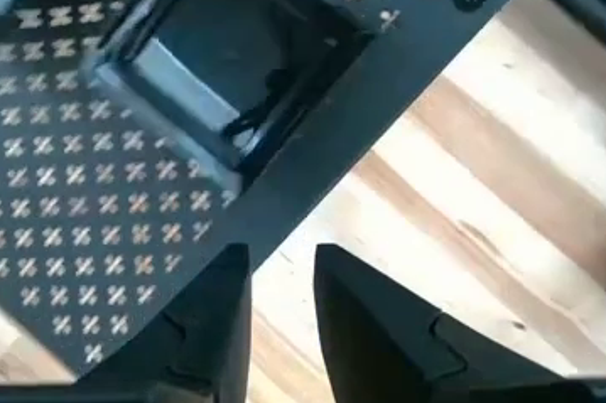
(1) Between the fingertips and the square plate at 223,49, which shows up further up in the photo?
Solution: The square plate at 223,49.
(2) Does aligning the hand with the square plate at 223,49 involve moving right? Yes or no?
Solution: No.
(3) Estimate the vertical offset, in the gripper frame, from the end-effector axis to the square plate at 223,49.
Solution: Up by 31 millimetres.
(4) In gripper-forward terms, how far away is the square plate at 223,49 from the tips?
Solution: Approx. 77 millimetres.
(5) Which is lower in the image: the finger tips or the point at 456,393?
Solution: The point at 456,393.
